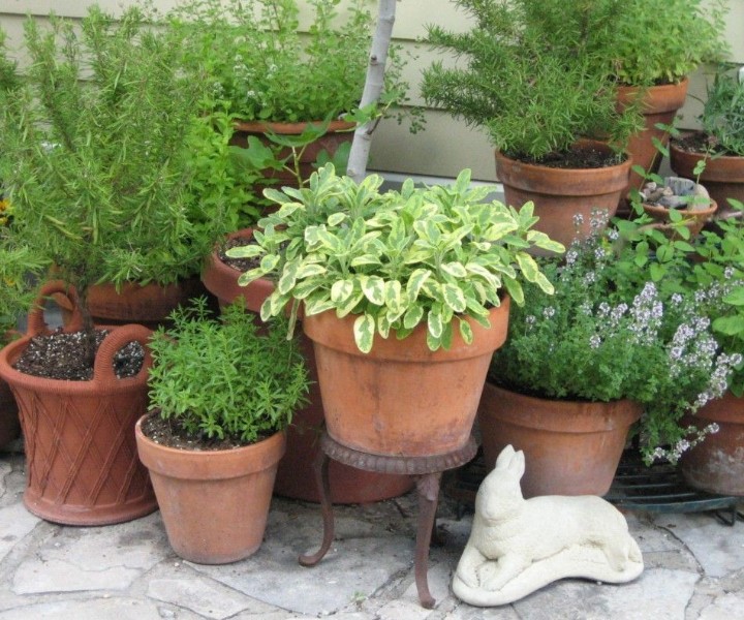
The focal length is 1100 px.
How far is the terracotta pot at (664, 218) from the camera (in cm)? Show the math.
Edge pixels: (643, 211), (718, 206)
Physical span ≈ 25.9 cm
Span in pixels = √((718 − 643)² + (211 − 206)²) = 75 px
Depth = focal length × physical span / span in pixels = 1100 × 25.9 / 75 = 379.9 cm
